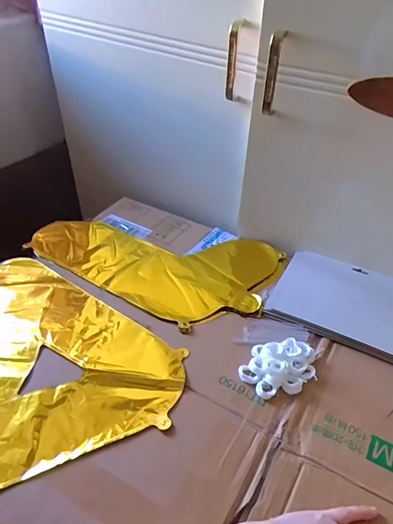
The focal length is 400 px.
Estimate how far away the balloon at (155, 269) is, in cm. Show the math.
Opposite edges: (23, 246), (278, 276)
True size ≈ 42.7 cm
Apparent size = sqrt((278 - 23)^2 + (276 - 246)^2) = 257 px
Depth = focal length * true size / apparent size = 400 * 42.7 / 257 = 66.5 cm
